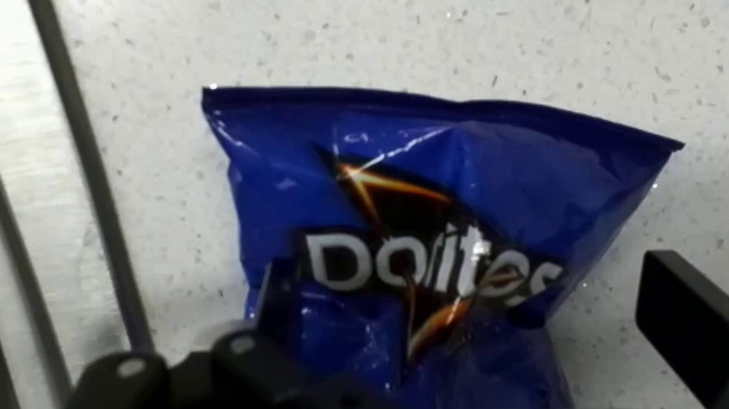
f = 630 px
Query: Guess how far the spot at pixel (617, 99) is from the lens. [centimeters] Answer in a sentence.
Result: The spot at pixel (617, 99) appears at a camera distance of 21.4 cm.
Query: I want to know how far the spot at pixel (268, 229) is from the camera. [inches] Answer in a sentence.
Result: The range from the camera to the spot at pixel (268, 229) is 6.6 in.
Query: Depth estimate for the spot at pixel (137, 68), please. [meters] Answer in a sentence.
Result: The camera is separated from the spot at pixel (137, 68) by 0.199 m.
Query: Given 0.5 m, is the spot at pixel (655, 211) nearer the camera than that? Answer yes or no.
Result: Yes.
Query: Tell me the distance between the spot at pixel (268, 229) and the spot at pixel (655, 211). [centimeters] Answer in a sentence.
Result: The vector from the spot at pixel (268, 229) to the spot at pixel (655, 211) has a length of 13.8 cm.
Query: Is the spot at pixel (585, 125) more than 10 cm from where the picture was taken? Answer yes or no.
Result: Yes.
